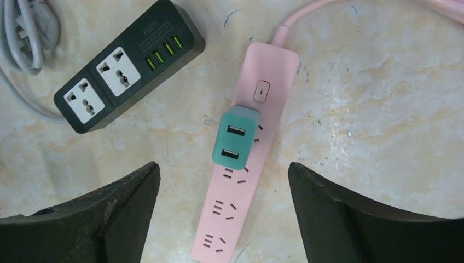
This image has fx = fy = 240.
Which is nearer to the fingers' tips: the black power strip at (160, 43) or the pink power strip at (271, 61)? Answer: Looks like the pink power strip.
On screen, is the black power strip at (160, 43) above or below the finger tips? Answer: The black power strip at (160, 43) appears above the finger tips in the photo.
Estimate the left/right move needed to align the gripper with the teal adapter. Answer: Looks like 0.009 meters right.
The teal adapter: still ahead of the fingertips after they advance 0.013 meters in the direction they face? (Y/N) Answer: Y
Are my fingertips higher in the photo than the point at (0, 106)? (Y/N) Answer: N.
